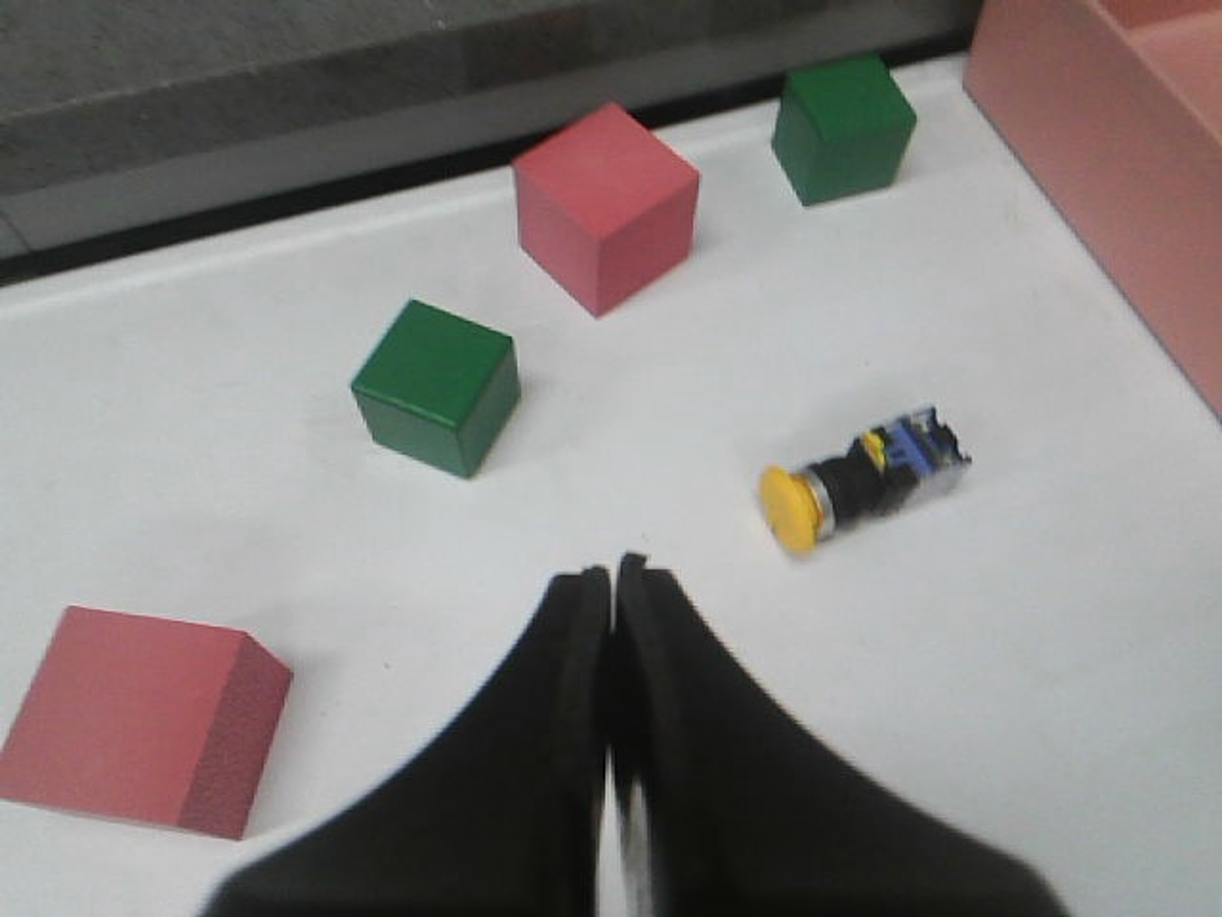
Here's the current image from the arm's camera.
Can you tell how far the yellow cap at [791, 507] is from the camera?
I'd estimate 0.361 m.
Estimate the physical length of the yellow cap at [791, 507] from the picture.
My estimate is 0.035 m.
